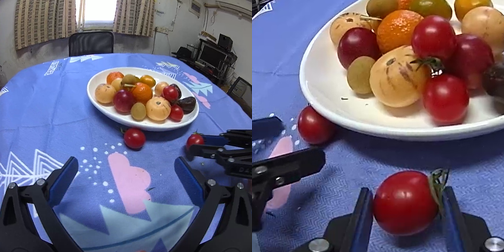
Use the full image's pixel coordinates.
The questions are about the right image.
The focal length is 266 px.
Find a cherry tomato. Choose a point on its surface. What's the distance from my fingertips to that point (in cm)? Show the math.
Where the fingertips would meet: pixel (410, 201), depth: about 12.9 cm
Cherry tomato: pixel (405, 203), depth: about 10.9 cm
Forward = object depth - fingertip depth = 10.9 - 12.9 = -2.0 cm
Right of the fingertips: about -0.2 cm
Down from the fingertips: about -0.5 cm
Distance = sqrt(forward^2 + right^2 + down^2) = sqrt((-2.0)^2 + (-0.2)^2 + (-0.5)^2) = 2.1 cm
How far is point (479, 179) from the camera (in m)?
0.150
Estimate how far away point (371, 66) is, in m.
0.198
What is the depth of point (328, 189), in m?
0.170
